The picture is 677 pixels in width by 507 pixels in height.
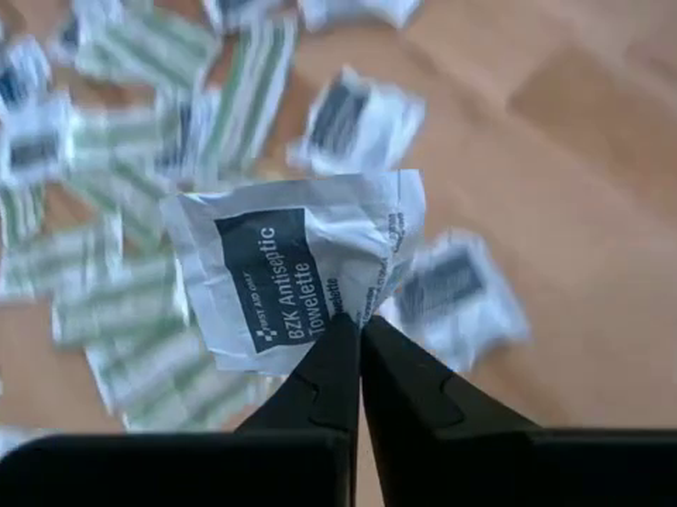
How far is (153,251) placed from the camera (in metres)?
0.232

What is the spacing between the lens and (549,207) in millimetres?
187

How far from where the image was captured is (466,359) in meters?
0.182

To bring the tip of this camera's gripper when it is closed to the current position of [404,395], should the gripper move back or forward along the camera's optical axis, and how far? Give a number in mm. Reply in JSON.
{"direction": "back", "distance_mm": 42}

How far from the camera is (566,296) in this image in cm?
17.9

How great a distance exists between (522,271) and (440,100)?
0.276ft

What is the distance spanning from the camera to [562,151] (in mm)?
190

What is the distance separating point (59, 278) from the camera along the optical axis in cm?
24.9

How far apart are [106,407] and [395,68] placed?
0.220 m

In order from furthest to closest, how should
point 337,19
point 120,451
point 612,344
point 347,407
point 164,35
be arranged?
point 164,35 → point 337,19 → point 612,344 → point 347,407 → point 120,451

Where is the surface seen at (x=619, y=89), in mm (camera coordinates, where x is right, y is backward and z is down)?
(114, -188, -67)

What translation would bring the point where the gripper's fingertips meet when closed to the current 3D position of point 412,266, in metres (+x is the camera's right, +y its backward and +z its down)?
(0.025, -0.084, -0.013)

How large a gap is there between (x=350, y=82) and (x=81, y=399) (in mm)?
211

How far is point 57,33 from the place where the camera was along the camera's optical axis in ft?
0.947

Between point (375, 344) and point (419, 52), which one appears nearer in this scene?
point (375, 344)

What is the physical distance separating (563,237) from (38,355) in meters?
0.268

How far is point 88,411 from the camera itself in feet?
0.746

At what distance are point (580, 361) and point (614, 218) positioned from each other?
0.185 ft

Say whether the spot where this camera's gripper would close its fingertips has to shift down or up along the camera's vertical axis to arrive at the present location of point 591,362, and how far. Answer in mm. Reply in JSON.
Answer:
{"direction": "down", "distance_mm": 22}

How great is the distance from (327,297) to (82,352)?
0.193 meters

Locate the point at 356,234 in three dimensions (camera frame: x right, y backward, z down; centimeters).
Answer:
(0.4, -9.6, -0.4)

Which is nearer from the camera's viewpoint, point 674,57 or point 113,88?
point 674,57

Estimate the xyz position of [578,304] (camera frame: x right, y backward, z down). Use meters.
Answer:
(0.091, -0.177, 0.020)

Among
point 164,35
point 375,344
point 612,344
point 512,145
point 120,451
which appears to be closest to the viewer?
point 120,451

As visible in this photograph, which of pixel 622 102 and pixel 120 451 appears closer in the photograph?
pixel 120 451

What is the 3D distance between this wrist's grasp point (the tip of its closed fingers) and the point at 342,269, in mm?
19

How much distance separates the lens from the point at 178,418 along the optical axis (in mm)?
211
